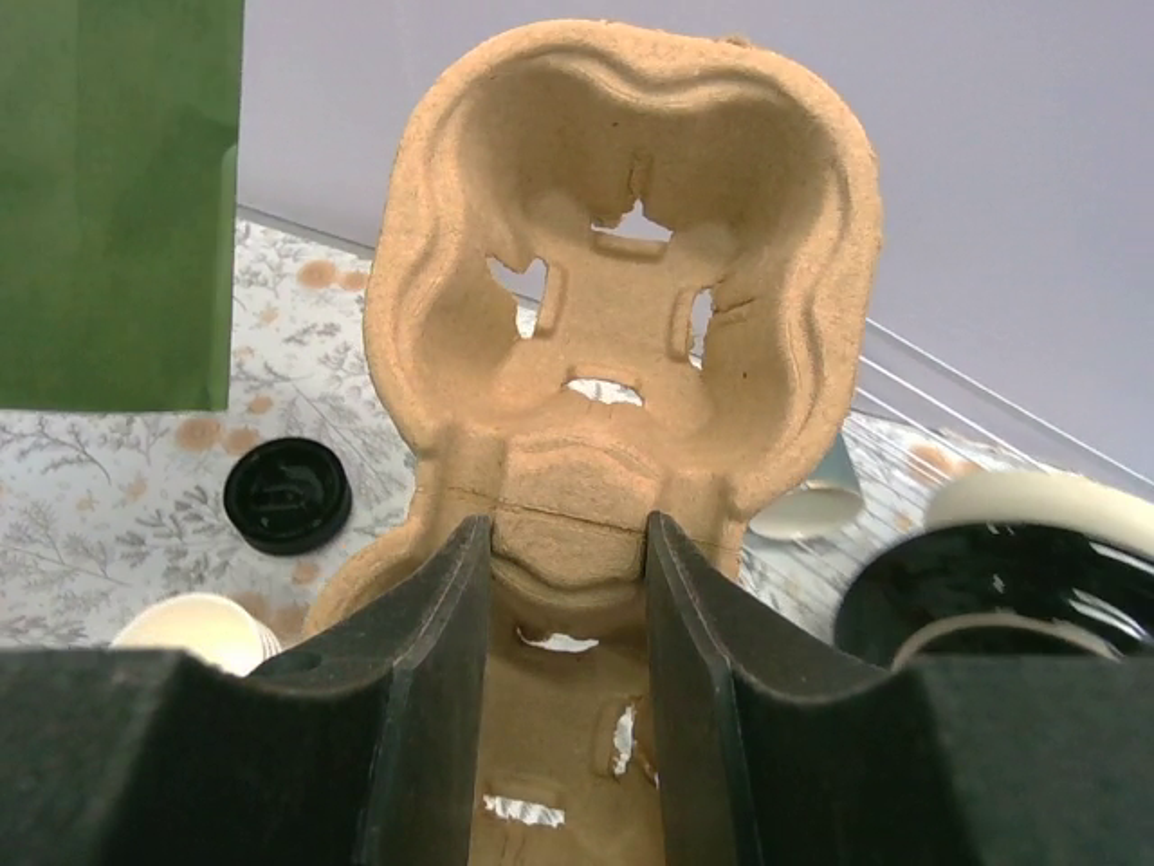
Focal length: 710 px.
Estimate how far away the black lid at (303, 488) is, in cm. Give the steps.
Real size ≈ 8.6 cm
Opposite edges: (236, 522), (342, 469)
Size in pixels = √((342 - 236)² + (522 - 469)²) = 119 px
Depth = focal length × real size / size in pixels = 710 × 8.6 / 119 = 51.3 cm
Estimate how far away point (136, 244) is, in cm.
22.3
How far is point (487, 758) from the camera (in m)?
0.18
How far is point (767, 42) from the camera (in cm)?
44.5
